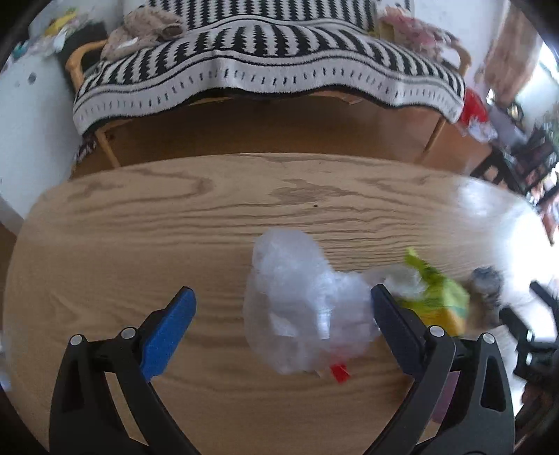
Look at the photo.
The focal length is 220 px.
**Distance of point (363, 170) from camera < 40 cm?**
yes

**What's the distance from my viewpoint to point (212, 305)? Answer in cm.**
15 cm

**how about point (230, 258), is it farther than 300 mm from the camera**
no

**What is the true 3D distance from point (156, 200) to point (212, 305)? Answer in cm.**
13 cm

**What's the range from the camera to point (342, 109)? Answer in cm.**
116 cm

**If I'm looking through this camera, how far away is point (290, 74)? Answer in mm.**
539 mm

